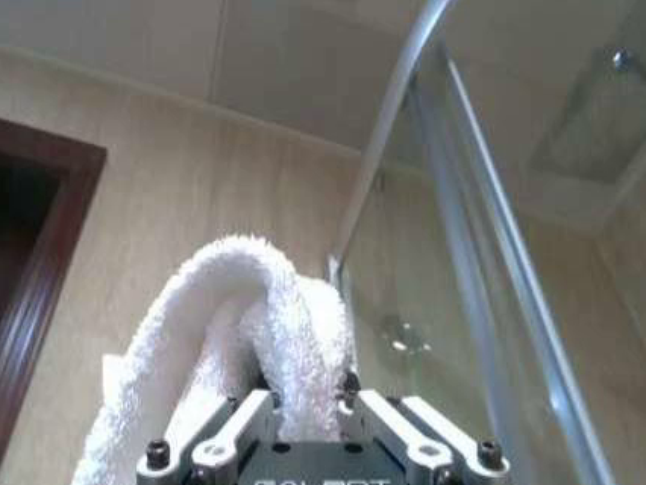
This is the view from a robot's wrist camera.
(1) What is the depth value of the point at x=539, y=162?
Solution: 136.5 cm.
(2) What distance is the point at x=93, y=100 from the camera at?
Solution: 114.9 cm.
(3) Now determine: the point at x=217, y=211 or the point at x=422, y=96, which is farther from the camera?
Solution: The point at x=217, y=211.
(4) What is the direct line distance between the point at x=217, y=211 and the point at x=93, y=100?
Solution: 39.0 cm.
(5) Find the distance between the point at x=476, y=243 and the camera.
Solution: 59.0 cm.
